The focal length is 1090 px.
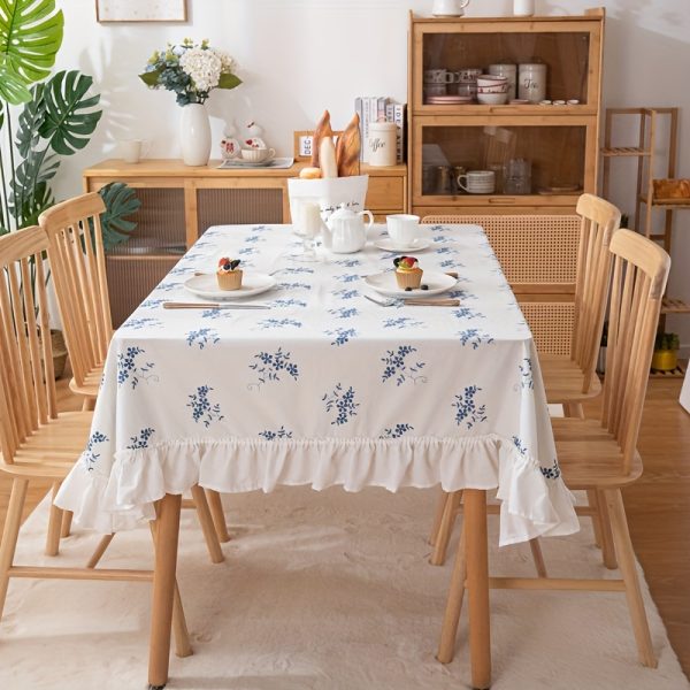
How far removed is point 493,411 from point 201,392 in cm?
56

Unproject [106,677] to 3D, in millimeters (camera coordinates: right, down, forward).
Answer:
(-510, 712, 2342)

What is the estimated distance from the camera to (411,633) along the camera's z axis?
8.20ft

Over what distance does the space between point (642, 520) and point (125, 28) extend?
9.42 ft

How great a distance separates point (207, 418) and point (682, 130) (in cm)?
310

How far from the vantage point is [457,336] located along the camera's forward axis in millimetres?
2074

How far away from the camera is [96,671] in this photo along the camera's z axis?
2.37 metres

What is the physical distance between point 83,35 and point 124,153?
0.53m

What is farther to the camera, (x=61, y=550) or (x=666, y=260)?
(x=61, y=550)

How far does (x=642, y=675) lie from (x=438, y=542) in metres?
0.65

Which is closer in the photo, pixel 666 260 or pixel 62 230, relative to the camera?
pixel 666 260

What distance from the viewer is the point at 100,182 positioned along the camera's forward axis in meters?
4.31

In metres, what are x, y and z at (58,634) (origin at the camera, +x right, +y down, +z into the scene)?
(-0.66, 0.67, 2.52)

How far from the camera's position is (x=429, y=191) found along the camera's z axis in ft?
14.2

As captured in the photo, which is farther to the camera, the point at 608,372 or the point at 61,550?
the point at 61,550

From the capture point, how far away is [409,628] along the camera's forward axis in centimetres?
252

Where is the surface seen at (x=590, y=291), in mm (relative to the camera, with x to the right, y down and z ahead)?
(654, -143, 2918)

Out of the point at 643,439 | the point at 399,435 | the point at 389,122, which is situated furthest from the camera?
the point at 389,122

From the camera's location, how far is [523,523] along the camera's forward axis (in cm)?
211

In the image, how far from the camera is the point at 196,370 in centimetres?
208

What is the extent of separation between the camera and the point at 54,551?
2924 millimetres

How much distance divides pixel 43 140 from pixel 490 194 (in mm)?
1879

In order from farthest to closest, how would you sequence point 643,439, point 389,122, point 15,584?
point 389,122
point 643,439
point 15,584
